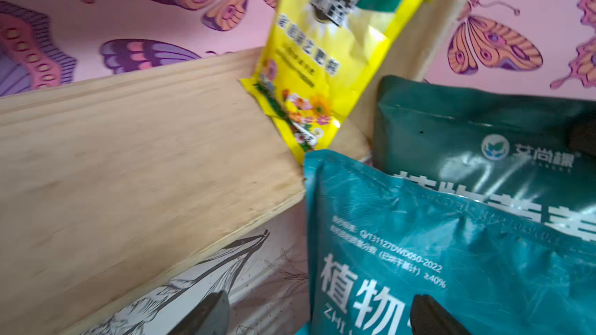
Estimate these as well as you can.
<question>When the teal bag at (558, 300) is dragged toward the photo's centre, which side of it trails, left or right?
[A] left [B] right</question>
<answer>B</answer>
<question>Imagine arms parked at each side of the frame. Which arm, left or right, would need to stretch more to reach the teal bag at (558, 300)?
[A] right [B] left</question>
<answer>B</answer>
